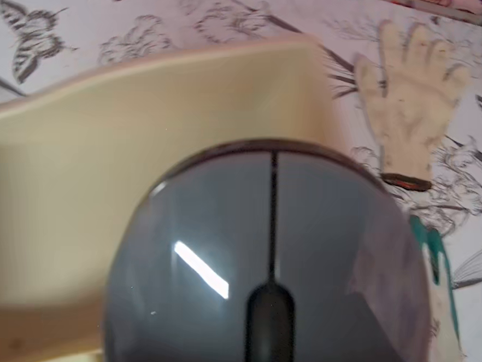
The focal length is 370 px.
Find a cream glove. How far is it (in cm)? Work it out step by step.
Position in the image: (410, 109)
Opposite edges: (357, 85), (450, 120)
Size in pixels = sqrt((450 - 357)**2 + (120 - 85)**2) = 99 px
Actual size ~ 13.5 cm
Depth = focal length * actual size / size in pixels = 370 * 13.5 / 99 = 50.5 cm
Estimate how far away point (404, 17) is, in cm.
52.6
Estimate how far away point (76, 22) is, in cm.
42.1
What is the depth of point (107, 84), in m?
0.137
